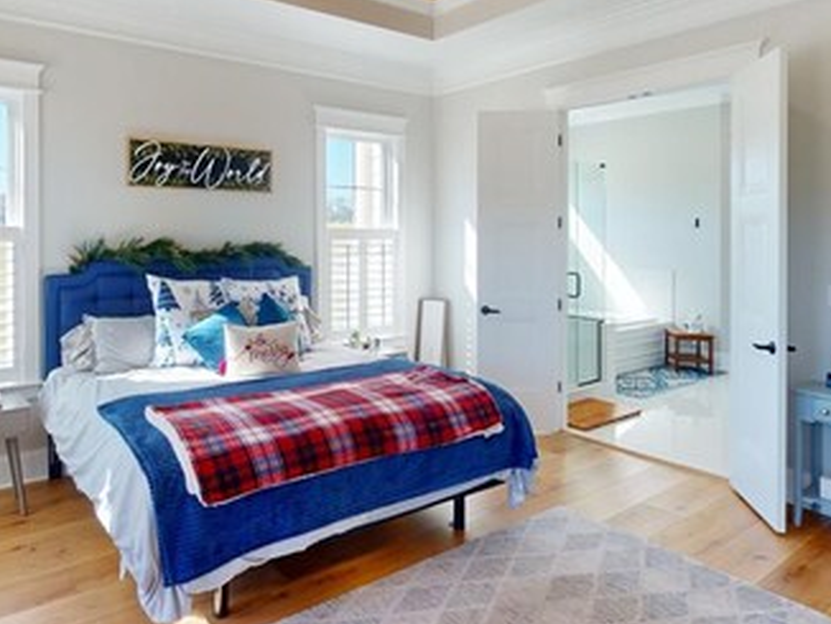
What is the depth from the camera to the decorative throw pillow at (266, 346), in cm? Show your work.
Opposite edges: (224, 350), (300, 350)
Real span parallel to the image plane ~ 39.6 cm
Span in pixels = 300 - 224 = 76 px
Focal length ~ 650 px
Distance from the camera = focal length * real span / span in pixels = 650 * 39.6 / 76 = 338.7 cm
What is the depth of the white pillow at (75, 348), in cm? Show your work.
Opposite edges: (82, 319), (86, 372)
Real span parallel to the image plane ~ 29.9 cm
Span in pixels = sqrt((86 - 82)**2 + (372 - 319)**2) = 53 px
Distance from the camera = focal length * real span / span in pixels = 650 * 29.9 / 53 = 366.7 cm
